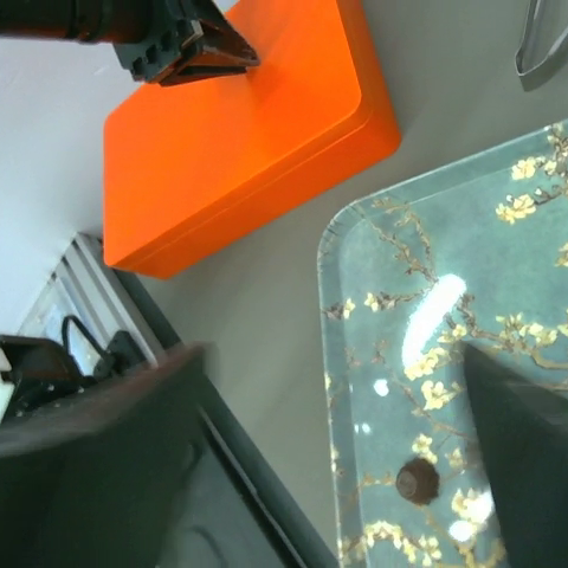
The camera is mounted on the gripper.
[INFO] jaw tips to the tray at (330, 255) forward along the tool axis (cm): 19.1
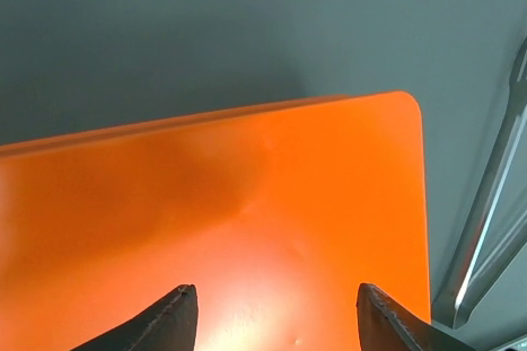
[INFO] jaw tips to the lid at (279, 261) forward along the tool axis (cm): 3.3
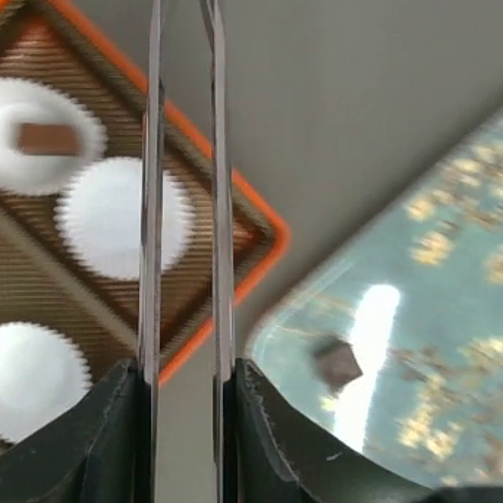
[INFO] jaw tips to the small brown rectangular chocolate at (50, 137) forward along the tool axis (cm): 20.4
